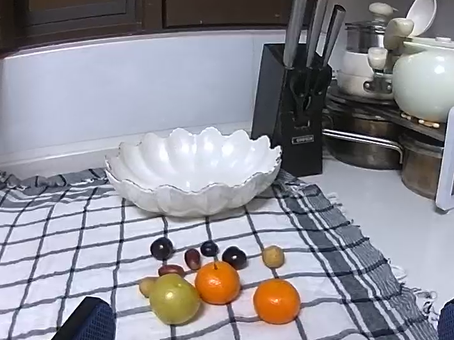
Query: In a photo editor, should I drag the apple left or right to bring it horizontally closer to the small yellow-brown round fruit at (272, 254)?
Result: right
Query: In a horizontally mirrored copy of this shot, the apple sits on which side of the black knife block at (290, 121), left or right?
Result: right
Query: If both were equally far from the lens, would the apple block more of the view behind it than the cream pot at (436, 75)?
Result: no
Query: Claim one says the apple is the smaller object; claim two says the cream pot at (436, 75) is the smaller object. Which is wrong, claim one or claim two?
Result: claim two
